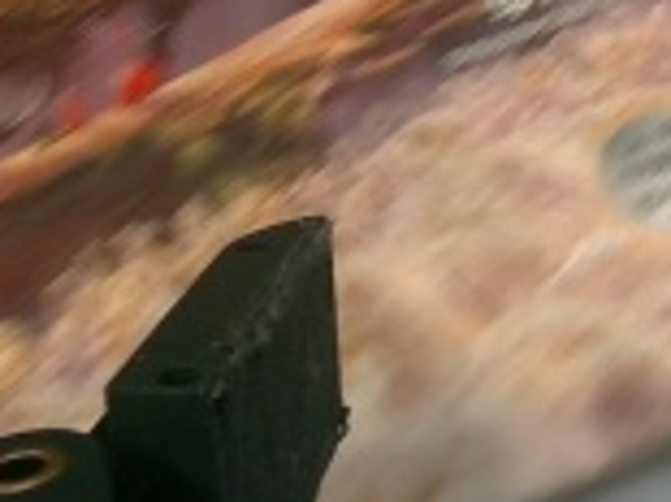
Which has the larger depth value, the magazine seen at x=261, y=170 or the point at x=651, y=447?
the magazine seen at x=261, y=170
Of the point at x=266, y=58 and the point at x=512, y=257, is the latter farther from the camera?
no
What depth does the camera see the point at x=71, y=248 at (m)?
about 0.151 meters
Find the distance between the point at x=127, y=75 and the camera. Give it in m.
about 0.170 meters
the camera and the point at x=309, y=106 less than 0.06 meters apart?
no
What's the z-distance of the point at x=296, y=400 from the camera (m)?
about 0.087 meters
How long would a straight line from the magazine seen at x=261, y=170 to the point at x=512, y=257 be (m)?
about 0.040 meters
